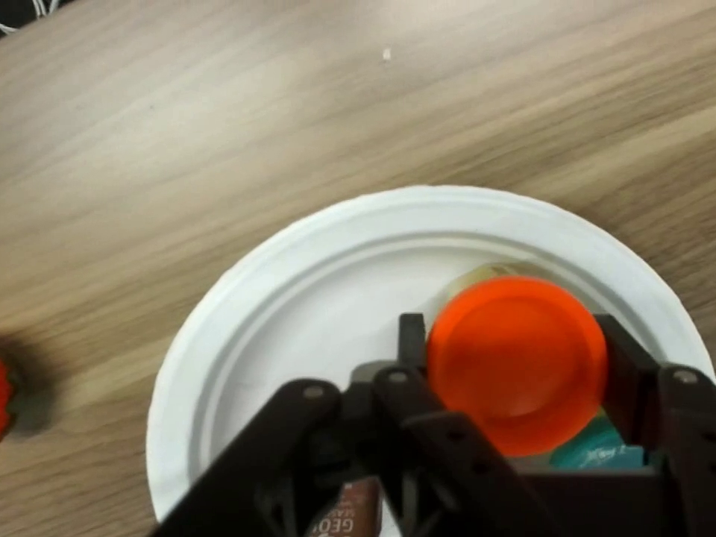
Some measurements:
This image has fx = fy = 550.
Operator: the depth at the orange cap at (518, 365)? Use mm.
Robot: 148 mm
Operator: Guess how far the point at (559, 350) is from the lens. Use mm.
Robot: 146 mm
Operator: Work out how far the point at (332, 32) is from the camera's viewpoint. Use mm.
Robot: 191 mm
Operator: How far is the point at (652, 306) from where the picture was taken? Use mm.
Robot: 186 mm
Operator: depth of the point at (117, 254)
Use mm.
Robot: 216 mm
